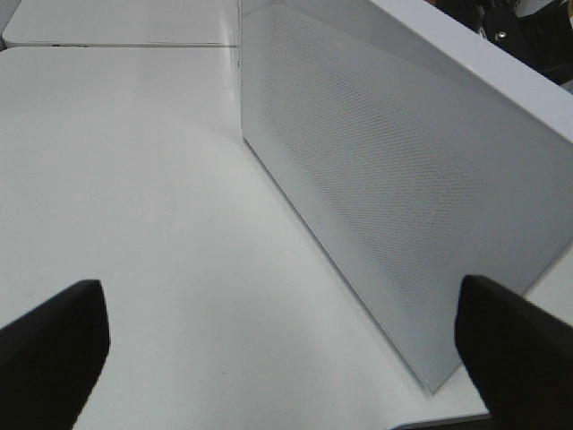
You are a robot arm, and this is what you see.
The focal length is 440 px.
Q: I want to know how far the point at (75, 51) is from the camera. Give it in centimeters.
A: 66.4
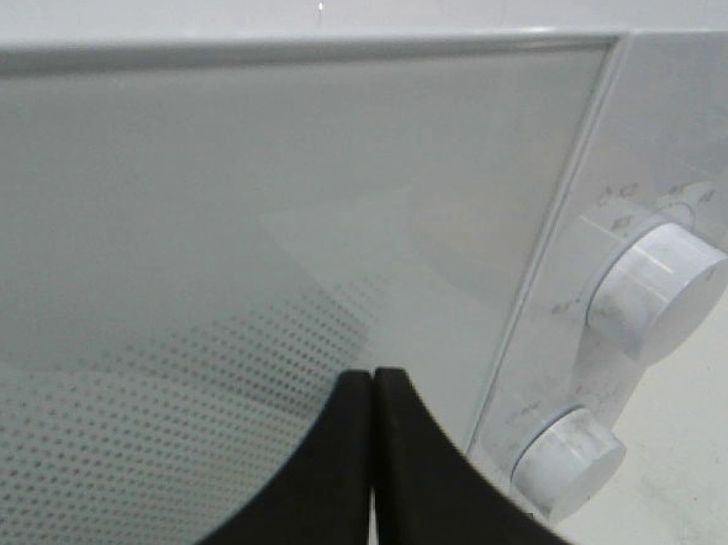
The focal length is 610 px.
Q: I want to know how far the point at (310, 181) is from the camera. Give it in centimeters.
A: 9.2
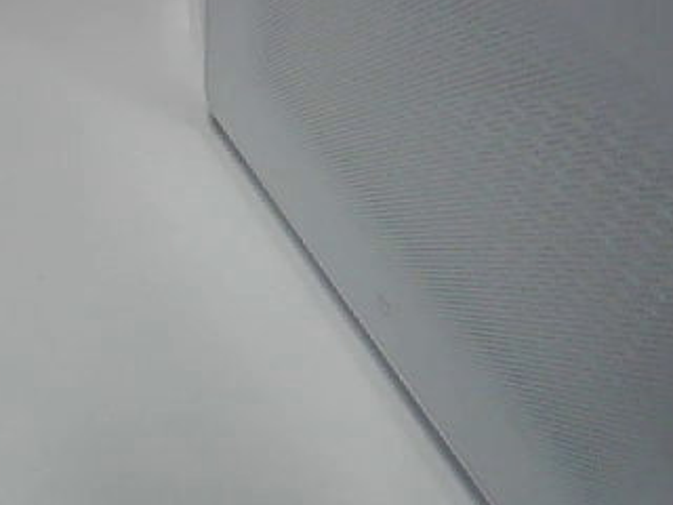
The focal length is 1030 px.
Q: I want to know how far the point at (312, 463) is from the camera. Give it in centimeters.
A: 40.8
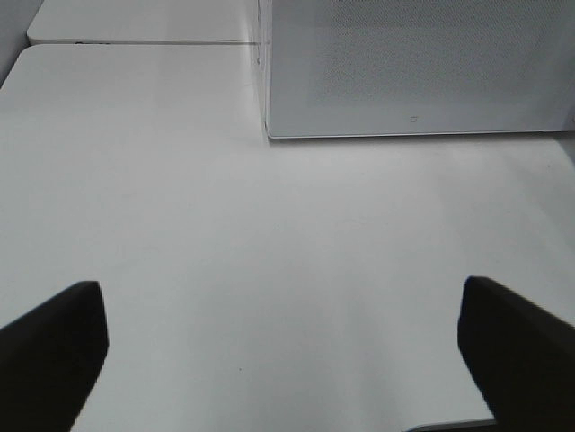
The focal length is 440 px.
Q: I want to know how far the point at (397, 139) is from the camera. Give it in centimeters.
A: 54.2
